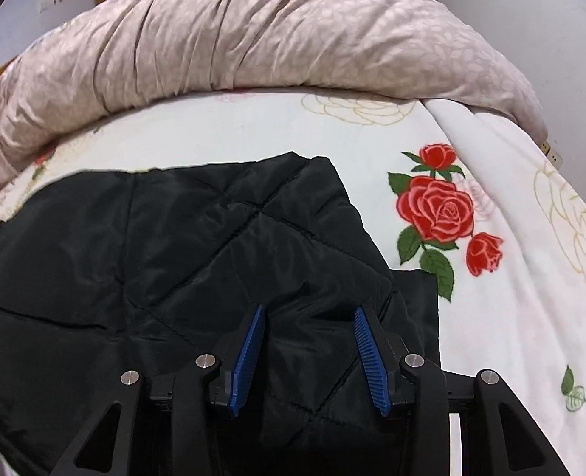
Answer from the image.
Find the distance between the surface at x=281, y=58 and the camera. [centimeters] 36.8 centimetres
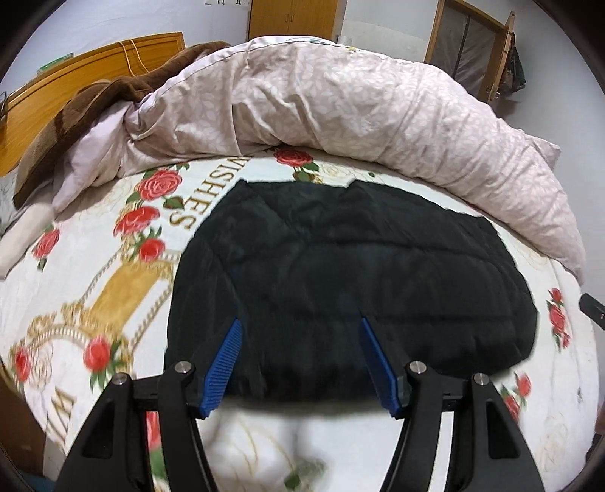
Find the distance between the surface at x=388, y=148 and the camera. [centimeters] 49.2 centimetres
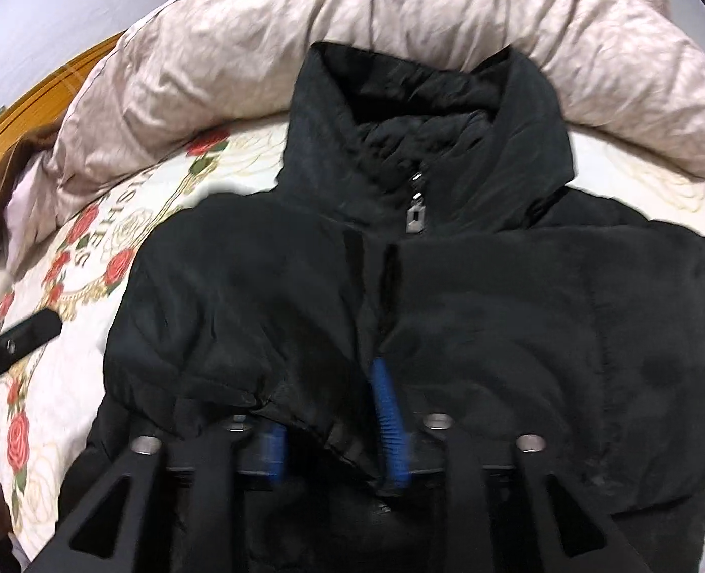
Find the distance between the surface at x=534, y=410 and the camera. [centimeters] 11.3 centimetres
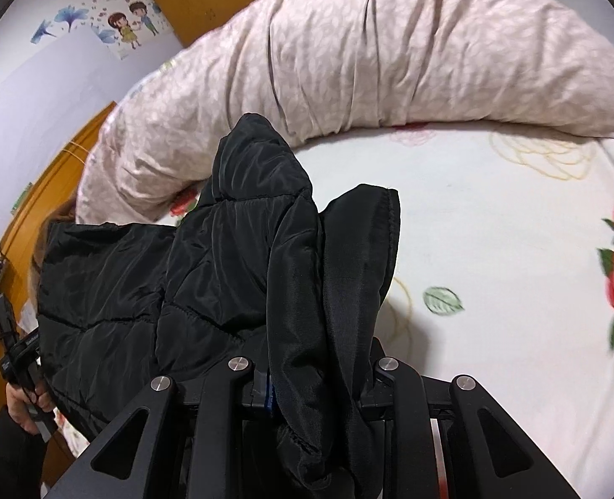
Find the distance between the surface at x=170, y=220 and the camera. [centimeters] 55.8 centimetres
